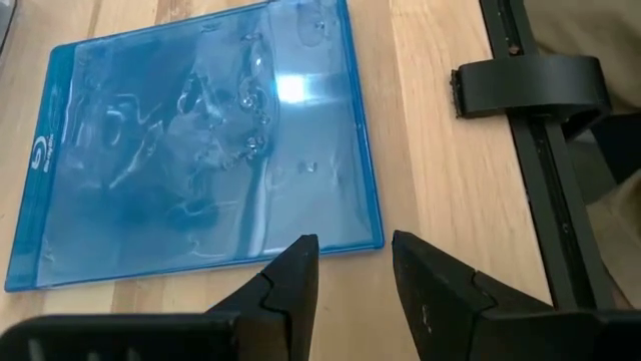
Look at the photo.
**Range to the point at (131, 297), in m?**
0.15m

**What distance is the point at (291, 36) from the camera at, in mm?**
164mm

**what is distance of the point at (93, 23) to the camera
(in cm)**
20cm

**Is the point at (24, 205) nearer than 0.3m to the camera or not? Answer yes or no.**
yes

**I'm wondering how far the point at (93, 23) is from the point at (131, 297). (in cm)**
17cm

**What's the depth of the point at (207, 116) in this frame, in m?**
0.16m

